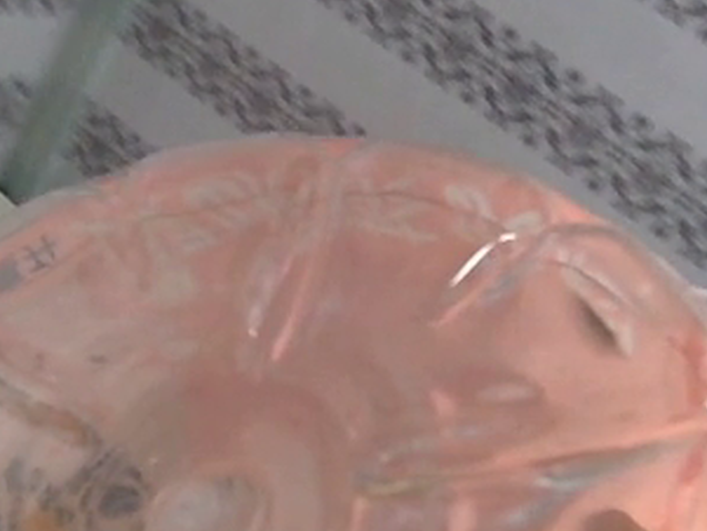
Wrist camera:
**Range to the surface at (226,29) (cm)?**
79.4cm

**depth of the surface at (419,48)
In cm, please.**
74.0cm

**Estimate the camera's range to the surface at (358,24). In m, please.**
0.753m

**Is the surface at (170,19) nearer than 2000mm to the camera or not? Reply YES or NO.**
YES

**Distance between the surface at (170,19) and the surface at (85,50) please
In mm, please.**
89mm

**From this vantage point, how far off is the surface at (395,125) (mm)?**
762mm

